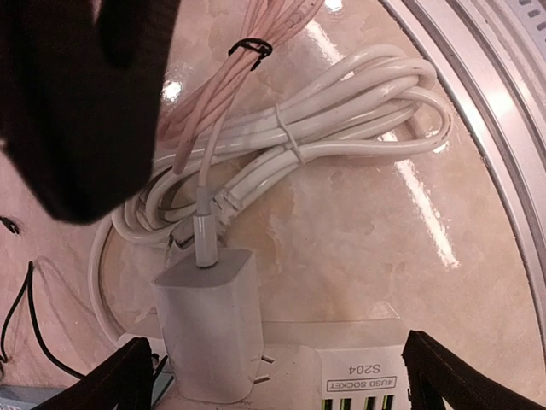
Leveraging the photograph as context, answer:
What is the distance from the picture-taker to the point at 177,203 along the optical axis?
0.525ft

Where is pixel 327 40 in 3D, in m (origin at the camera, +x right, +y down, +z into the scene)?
(0.029, -0.091, 0.148)

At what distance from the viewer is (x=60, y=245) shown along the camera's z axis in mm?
175

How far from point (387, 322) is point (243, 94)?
0.14m

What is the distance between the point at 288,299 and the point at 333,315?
2.6 cm

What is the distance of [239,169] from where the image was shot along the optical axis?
155mm

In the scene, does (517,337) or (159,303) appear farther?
(517,337)

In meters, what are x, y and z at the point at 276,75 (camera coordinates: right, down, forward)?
(0.002, -0.070, 0.152)

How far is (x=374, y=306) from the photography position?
5.93 inches

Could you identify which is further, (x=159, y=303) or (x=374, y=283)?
(x=374, y=283)

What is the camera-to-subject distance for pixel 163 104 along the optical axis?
0.526ft

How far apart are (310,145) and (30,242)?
0.715 feet

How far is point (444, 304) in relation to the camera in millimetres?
146

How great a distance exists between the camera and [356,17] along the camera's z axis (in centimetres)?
14.5

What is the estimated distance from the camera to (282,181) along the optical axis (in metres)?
0.15

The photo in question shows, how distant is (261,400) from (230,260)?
4.9cm

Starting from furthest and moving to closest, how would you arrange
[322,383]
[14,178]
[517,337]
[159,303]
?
[14,178], [517,337], [322,383], [159,303]

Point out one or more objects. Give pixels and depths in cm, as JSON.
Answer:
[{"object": "white plastic power strip", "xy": [358, 375], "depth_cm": 12.1}]
